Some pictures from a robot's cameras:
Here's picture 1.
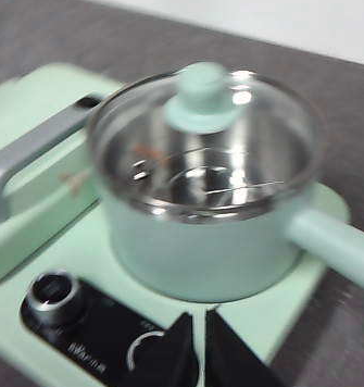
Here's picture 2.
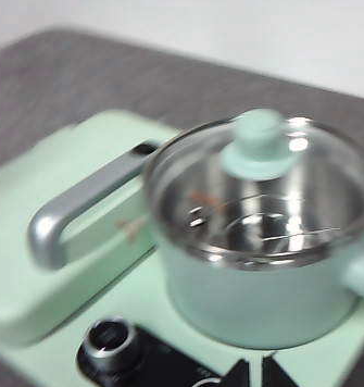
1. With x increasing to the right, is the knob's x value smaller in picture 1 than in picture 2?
Yes.
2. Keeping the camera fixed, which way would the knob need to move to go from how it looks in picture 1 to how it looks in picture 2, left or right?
Right.
